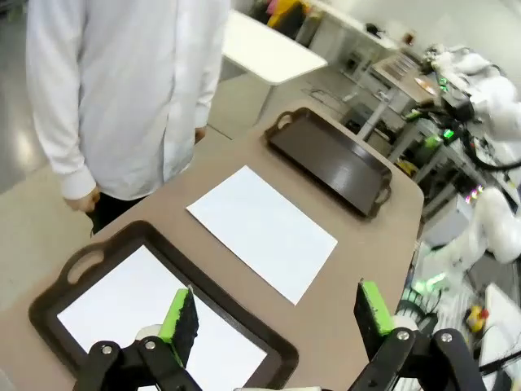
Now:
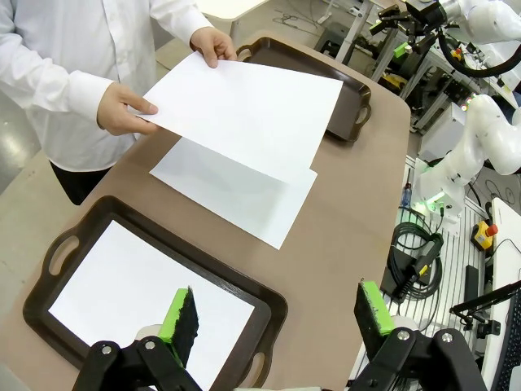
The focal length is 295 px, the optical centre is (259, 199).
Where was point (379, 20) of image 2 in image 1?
[416, 111]
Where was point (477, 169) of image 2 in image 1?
[477, 257]
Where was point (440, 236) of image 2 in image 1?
[435, 316]
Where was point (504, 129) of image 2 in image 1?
[508, 220]
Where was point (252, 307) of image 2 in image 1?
[265, 354]
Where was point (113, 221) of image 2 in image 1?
[143, 246]
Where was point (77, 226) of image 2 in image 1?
[107, 242]
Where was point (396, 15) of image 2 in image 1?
[430, 108]
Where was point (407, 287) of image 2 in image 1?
hidden
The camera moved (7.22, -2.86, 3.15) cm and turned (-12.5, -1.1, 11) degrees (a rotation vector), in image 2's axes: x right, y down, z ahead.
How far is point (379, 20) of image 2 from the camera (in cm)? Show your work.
In image 1: (416, 111)
Lens distortion: too large to triangulate
Estimated depth ≈ 54.9 cm
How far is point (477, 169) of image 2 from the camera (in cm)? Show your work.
In image 1: (477, 257)
Lens distortion: too large to triangulate
Estimated depth ≈ 70.2 cm
